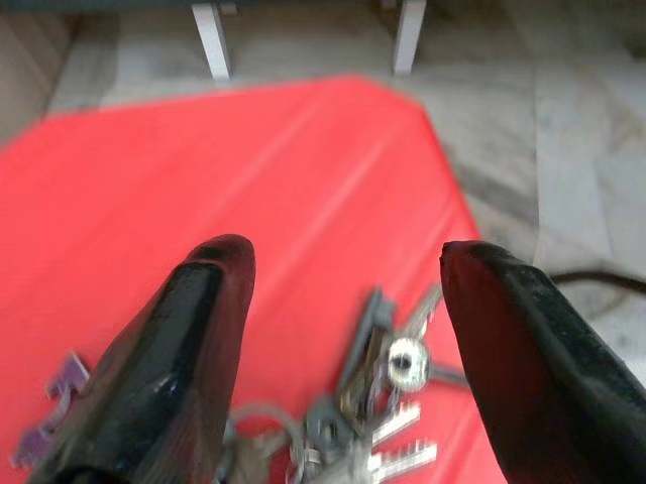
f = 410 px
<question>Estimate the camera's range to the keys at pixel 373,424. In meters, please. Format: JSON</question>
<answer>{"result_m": 0.146}</answer>
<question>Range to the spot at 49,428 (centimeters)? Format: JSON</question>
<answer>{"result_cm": 15.1}</answer>
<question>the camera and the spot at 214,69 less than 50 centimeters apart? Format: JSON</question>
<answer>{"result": false}</answer>
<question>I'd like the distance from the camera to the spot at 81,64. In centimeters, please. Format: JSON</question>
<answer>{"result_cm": 90.7}</answer>
